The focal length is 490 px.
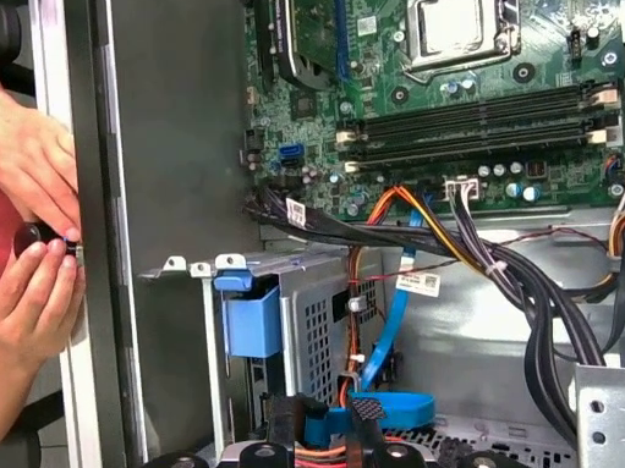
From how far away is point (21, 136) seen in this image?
0.477 metres

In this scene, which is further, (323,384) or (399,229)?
(399,229)

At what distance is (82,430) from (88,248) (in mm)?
383

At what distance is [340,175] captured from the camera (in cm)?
34.7

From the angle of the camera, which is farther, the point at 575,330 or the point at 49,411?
the point at 49,411

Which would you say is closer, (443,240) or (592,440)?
(592,440)

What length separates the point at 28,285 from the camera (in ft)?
1.492

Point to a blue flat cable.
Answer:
(392,337)

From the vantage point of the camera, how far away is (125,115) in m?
0.244

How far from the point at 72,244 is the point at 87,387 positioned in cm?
16.3

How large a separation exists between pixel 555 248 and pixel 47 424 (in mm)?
784

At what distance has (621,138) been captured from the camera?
0.273 metres

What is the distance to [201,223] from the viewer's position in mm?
317

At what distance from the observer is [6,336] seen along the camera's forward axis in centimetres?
45.8

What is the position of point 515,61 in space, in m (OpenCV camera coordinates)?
(0.121, -0.103, 0.294)

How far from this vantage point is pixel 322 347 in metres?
0.259

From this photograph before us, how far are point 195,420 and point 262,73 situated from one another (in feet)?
0.823

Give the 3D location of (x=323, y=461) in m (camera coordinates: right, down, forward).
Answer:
(0.005, 0.100, 0.213)
